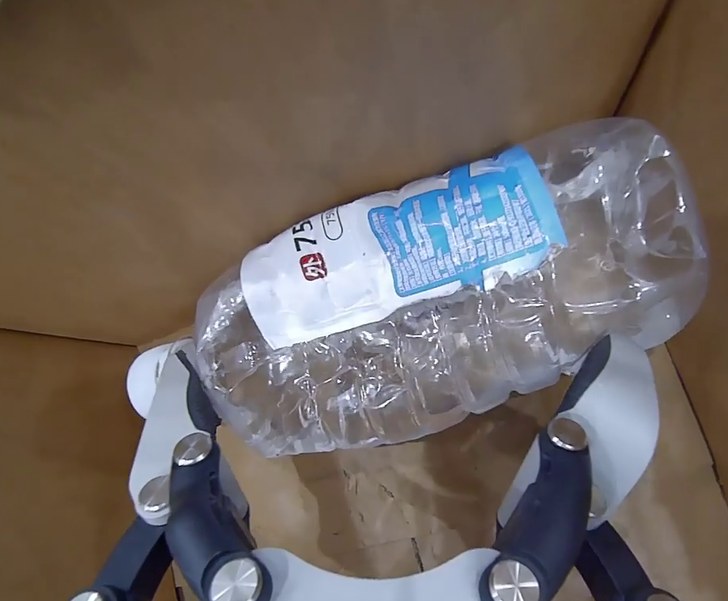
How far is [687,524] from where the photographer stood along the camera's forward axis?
5.37 inches

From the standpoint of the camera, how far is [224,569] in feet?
0.18

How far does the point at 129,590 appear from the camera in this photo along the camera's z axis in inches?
2.75

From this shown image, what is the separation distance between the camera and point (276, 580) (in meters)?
0.06

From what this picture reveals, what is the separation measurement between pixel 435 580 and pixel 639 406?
0.06 m

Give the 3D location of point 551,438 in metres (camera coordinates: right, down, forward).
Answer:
(0.038, 0.029, 0.074)

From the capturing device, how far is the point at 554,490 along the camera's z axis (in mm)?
66

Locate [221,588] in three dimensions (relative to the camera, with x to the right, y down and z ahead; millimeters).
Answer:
(-22, 43, 54)

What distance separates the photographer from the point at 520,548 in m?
0.06

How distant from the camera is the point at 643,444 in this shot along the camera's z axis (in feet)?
0.23

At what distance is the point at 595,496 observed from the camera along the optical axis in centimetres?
6.6

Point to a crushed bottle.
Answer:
(450,292)
